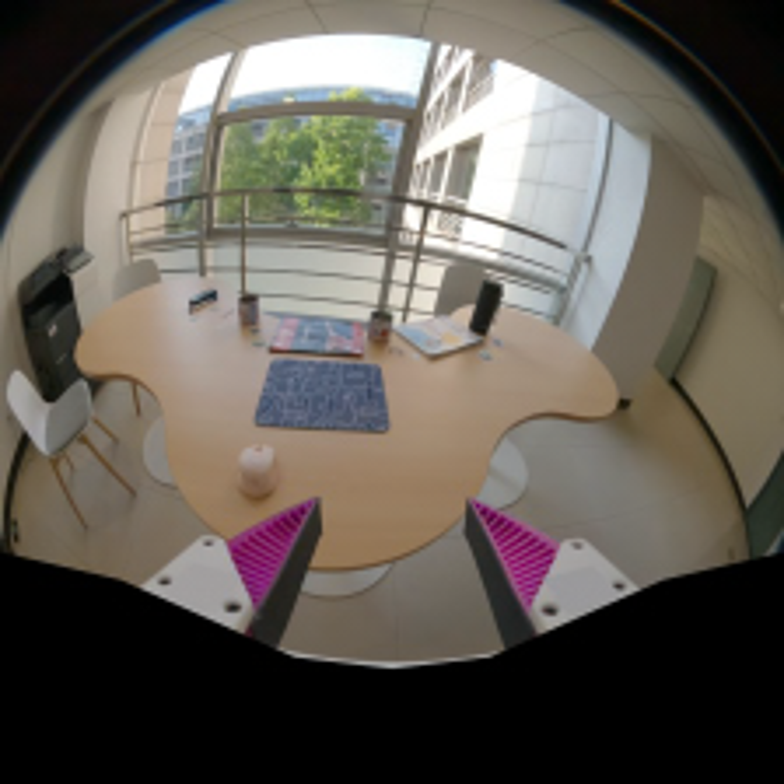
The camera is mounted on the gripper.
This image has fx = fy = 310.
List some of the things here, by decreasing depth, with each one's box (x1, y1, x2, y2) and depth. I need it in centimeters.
- white chair: [434, 262, 528, 508], 151.0 cm
- colorful magazine: [396, 315, 483, 357], 102.8 cm
- dark cup: [368, 312, 392, 340], 91.8 cm
- colorful magazine: [270, 315, 368, 357], 90.9 cm
- dark cup: [238, 294, 259, 326], 88.1 cm
- dark blue patterned placemat: [256, 360, 388, 430], 70.6 cm
- pale pink round object: [238, 444, 276, 497], 48.9 cm

